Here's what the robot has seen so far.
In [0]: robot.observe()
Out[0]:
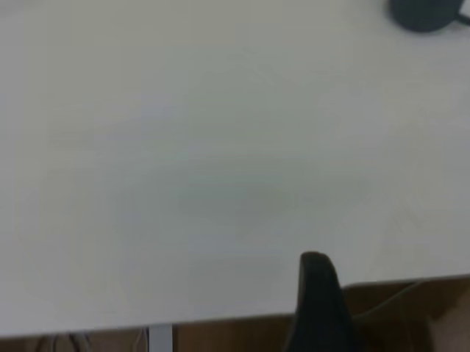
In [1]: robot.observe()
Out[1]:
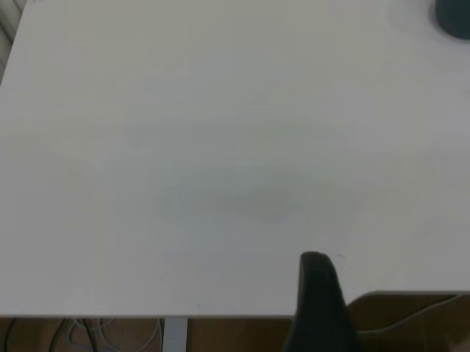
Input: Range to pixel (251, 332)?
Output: About 52.1 inches from the camera.
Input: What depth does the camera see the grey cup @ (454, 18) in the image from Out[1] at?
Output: 23.1 inches from the camera.
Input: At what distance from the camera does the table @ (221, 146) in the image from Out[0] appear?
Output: 21.7 inches from the camera.
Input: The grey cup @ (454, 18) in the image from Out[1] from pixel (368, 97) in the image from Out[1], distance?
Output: Straight line: 6.3 inches.
